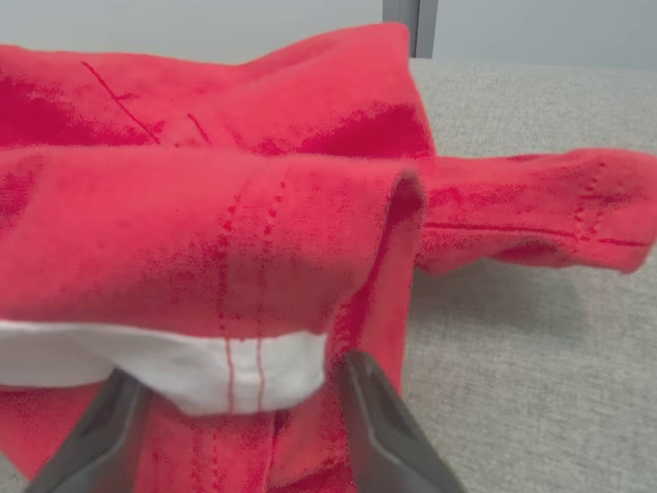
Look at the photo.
greater camera distance (the point at (508, 419), the point at (125, 321)) = The point at (508, 419)
the point at (35, 331) z distance from camera = 8 cm
the point at (109, 245) camera range = 8 cm
depth to the point at (655, 363) = 14 cm
range to the point at (247, 467) = 9 cm
3D distance between the point at (508, 419) and the point at (247, 467) = 6 cm
